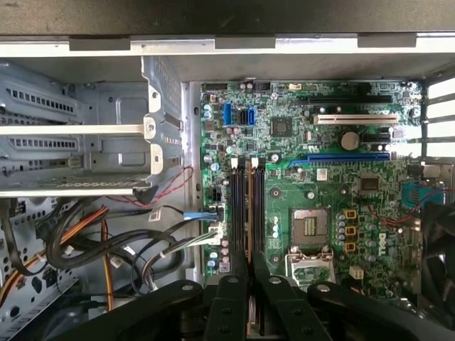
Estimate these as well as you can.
If the camera fired its flash, would the metal drive cage catch less of that light than the empty processor socket?
Answer:
no
A vertical partition drawn in the image halfway between the metal drive cage and the empty processor socket splits the picture in two. Which part holds the empty processor socket: right or left?
Answer:
right
Suppose the picture is spun 180°: on which side of the empty processor socket does the metal drive cage land, left or right?
Answer:
right
